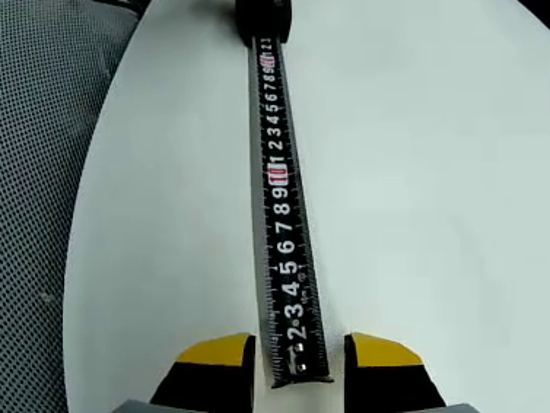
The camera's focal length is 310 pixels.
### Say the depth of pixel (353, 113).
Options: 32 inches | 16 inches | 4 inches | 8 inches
8 inches

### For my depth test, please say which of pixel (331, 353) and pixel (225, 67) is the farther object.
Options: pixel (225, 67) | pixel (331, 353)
pixel (225, 67)

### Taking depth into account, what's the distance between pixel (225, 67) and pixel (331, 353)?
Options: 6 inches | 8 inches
8 inches

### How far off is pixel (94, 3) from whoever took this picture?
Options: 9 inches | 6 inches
9 inches

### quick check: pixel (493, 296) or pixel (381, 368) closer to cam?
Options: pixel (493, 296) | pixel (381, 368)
pixel (381, 368)

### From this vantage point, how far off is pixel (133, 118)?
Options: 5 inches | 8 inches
8 inches

